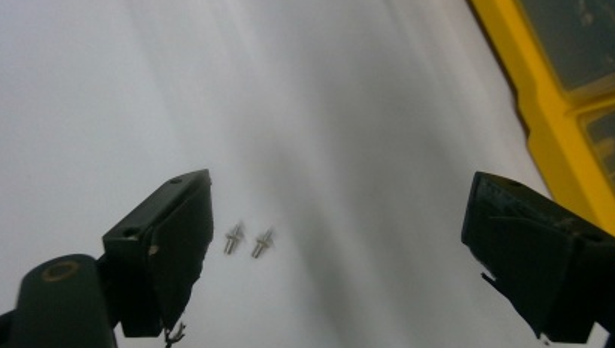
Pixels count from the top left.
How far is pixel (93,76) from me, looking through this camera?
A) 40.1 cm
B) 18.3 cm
B
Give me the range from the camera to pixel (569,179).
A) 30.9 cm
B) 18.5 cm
B
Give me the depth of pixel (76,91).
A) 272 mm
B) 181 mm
B
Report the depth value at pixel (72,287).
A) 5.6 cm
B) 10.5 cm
A
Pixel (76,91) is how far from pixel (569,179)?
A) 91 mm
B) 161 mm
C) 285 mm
C
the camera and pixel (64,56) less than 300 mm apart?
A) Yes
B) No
A
